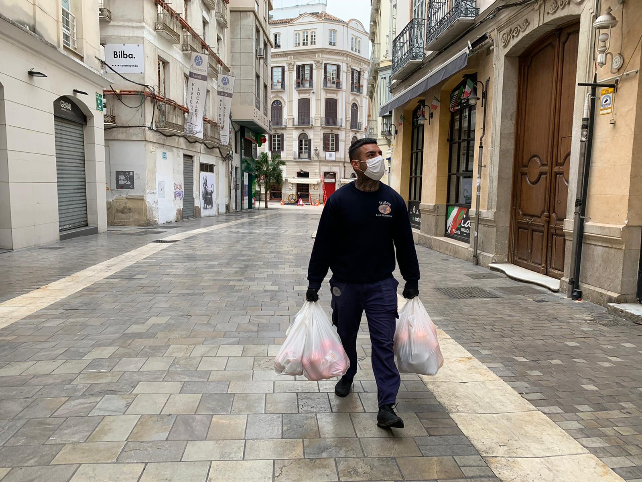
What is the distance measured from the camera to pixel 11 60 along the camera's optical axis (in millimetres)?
10484

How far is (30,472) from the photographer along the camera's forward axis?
2.61 meters

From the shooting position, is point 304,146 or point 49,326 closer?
point 49,326

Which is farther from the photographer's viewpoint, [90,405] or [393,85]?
[393,85]

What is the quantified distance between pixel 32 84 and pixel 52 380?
9982 millimetres

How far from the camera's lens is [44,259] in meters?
9.78

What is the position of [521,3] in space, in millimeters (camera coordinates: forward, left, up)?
(8562, -3508, 4170)

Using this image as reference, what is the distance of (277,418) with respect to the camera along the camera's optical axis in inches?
129

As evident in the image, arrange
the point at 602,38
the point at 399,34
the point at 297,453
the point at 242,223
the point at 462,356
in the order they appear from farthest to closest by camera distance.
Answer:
the point at 242,223 → the point at 399,34 → the point at 602,38 → the point at 462,356 → the point at 297,453

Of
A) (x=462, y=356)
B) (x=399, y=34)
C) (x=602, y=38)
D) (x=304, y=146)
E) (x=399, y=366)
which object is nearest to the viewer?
(x=399, y=366)

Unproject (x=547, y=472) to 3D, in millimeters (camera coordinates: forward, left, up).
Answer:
(2715, -1262, -1284)

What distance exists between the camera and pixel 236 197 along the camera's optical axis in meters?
33.0

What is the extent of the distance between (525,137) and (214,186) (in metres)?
20.4

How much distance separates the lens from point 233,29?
3114cm

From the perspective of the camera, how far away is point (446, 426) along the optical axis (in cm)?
322

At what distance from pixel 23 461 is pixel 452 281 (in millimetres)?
6951

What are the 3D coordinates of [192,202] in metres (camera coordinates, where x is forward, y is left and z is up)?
(23.75, 6.24, 1.88)

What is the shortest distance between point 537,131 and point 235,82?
83.8 ft

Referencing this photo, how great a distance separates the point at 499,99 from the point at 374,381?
7.35 meters

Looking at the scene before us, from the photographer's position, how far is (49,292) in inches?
273

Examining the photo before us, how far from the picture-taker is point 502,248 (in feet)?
31.2

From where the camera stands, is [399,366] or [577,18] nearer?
[399,366]

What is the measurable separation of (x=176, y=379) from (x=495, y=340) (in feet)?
10.6
